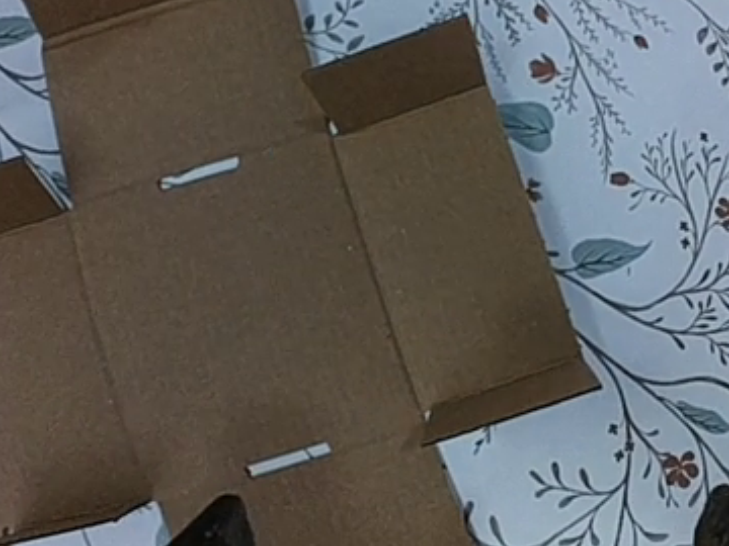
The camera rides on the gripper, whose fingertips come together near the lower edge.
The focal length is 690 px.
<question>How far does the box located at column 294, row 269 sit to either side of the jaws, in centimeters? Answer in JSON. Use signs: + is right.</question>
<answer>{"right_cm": -6.0}</answer>
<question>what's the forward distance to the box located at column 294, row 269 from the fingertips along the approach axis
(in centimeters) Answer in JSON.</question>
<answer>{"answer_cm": 13.7}</answer>
